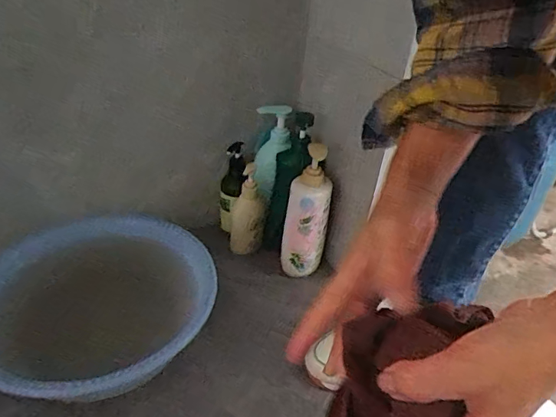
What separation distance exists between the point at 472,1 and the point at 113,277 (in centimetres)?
62.9

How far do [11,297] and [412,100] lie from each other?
0.579 meters

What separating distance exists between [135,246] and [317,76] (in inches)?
16.74

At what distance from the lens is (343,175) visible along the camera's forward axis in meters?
0.735

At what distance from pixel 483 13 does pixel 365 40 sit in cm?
38.9

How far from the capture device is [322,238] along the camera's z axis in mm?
788

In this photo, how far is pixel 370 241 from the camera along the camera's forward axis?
308 mm

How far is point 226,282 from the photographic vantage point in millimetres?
772

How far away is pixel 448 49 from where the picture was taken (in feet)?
1.078

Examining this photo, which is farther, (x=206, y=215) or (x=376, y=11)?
(x=206, y=215)

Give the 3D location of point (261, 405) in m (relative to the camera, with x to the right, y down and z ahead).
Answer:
(-0.023, 0.271, 0.595)

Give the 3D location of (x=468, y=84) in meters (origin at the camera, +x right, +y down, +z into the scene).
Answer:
(0.137, -0.089, 0.311)

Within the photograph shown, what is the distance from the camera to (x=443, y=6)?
0.325 m

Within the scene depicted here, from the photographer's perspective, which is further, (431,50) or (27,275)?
(27,275)

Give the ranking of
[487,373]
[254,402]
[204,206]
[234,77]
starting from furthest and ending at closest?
[204,206] → [234,77] → [254,402] → [487,373]

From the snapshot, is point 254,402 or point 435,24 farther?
point 254,402

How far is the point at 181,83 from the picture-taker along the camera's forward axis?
711 millimetres

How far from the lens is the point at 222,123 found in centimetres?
79.4

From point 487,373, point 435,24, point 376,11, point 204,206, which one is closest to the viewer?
point 487,373

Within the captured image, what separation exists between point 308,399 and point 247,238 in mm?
319

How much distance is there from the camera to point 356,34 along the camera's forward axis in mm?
685

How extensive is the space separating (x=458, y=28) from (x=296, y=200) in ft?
1.427

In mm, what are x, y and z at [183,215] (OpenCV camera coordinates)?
(-178, 14, 812)
